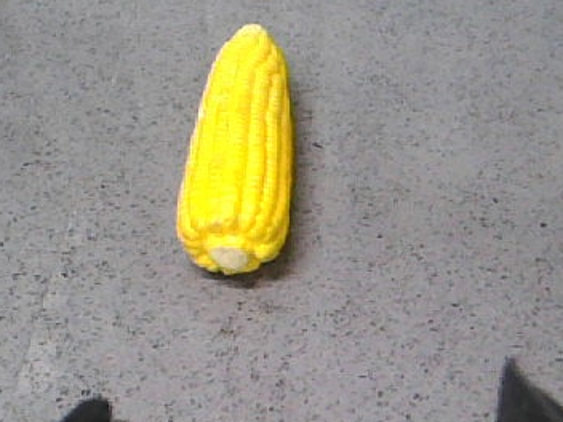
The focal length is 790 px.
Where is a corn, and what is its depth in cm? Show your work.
Location: (237, 181)
Edges: (190, 144), (291, 152)
Span in the image = sqrt((291 - 190)^2 + (152 - 144)^2) = 101 px
Physical span: about 4.9 cm
Distance = focal length * physical span / span in the image = 790 * 4.9 / 101 = 38.3 cm
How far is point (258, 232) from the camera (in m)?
0.345
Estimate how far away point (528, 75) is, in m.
0.491
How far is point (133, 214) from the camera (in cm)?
39.9
